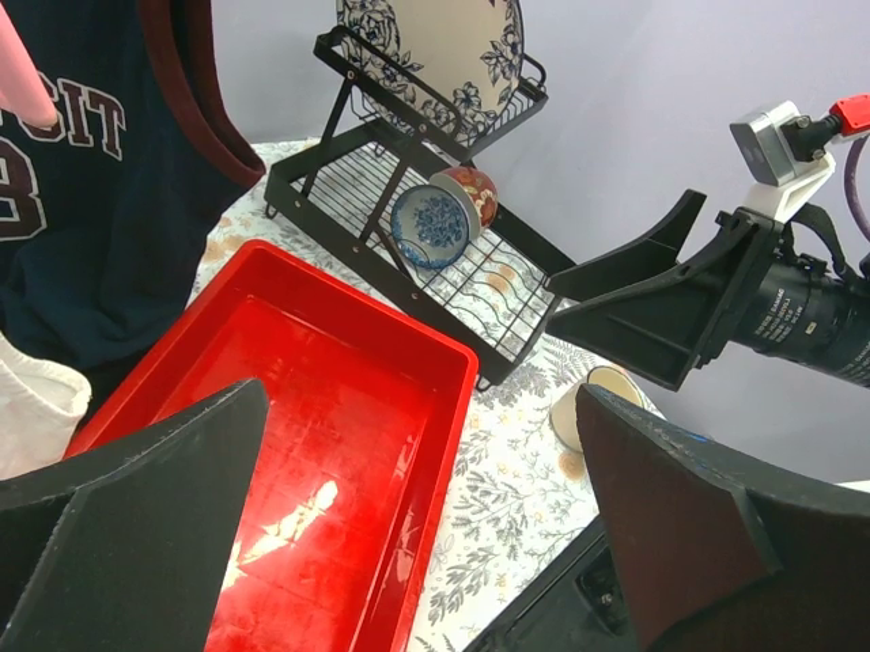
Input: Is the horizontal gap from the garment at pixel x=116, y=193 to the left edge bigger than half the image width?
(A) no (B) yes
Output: A
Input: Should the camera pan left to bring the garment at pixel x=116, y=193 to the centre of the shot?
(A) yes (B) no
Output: A
